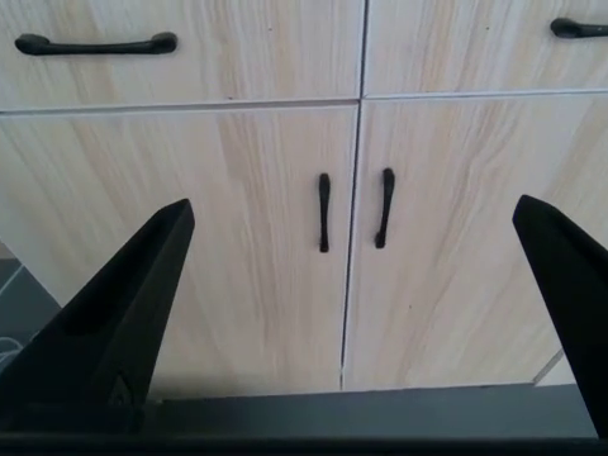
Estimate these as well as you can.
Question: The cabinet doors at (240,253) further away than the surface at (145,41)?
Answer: Yes.

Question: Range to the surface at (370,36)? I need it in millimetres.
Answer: 352 mm.

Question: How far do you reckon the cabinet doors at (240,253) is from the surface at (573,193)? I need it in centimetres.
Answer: 44 cm.

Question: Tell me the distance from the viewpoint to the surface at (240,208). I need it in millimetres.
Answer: 491 mm.

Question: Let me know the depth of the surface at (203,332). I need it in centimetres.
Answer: 71 cm.

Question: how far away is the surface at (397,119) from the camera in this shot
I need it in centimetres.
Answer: 41 cm.

